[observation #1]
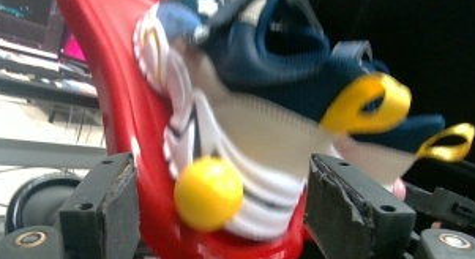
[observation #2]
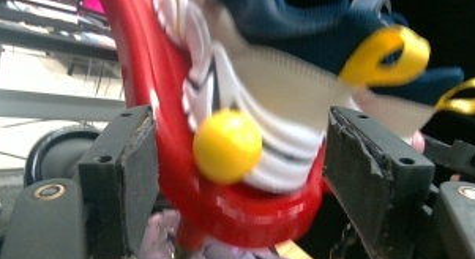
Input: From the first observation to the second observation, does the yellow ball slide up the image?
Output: yes
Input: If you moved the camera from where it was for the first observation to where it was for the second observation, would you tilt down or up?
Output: down
